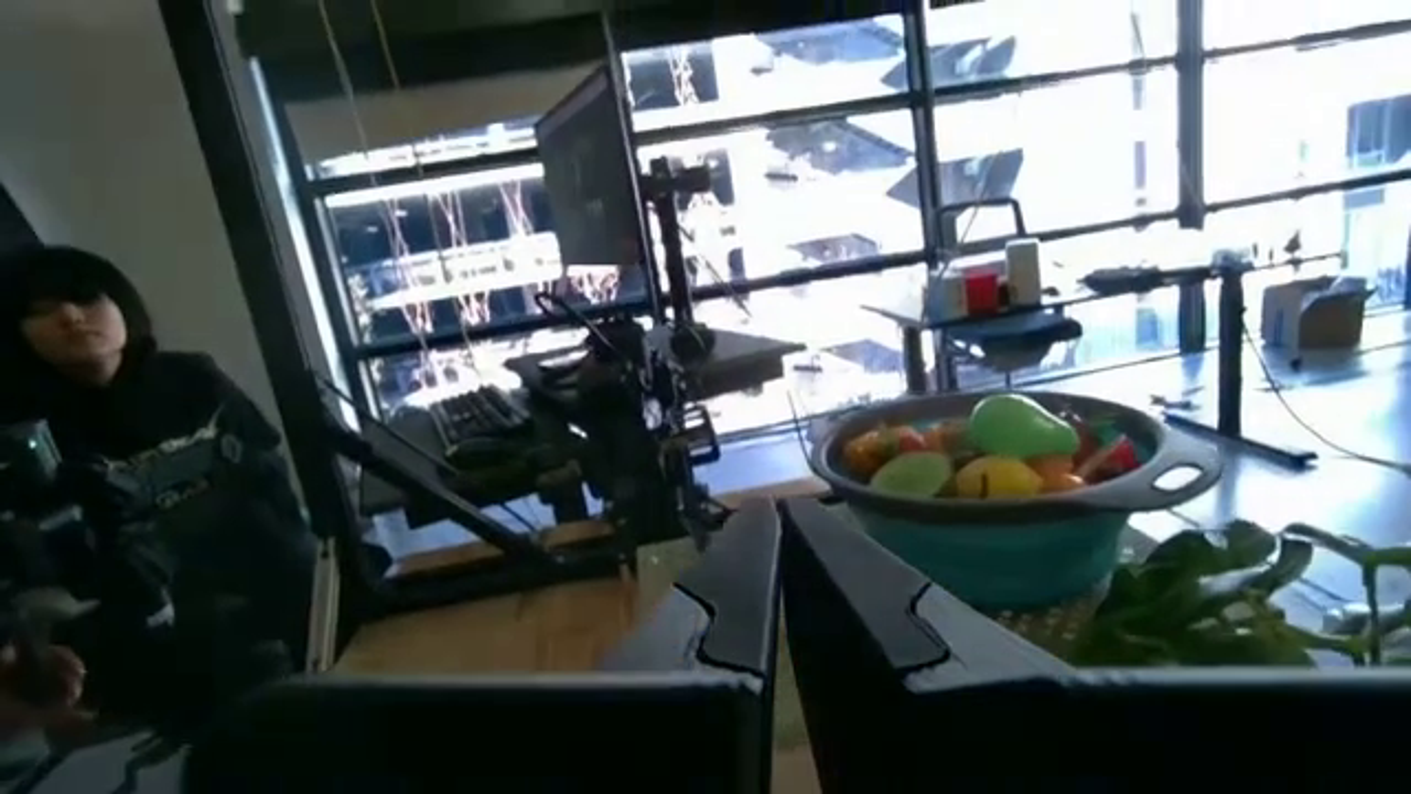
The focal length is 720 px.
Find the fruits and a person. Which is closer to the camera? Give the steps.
Fruits: pixel (997, 451), depth ≈ 41.7 cm
Person: pixel (133, 530), depth ≈ 77.3 cm
Comparison: 41.7 < 77.3
Closer: fruits
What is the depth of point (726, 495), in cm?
99.0
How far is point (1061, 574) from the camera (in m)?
0.364
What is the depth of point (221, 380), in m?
1.579
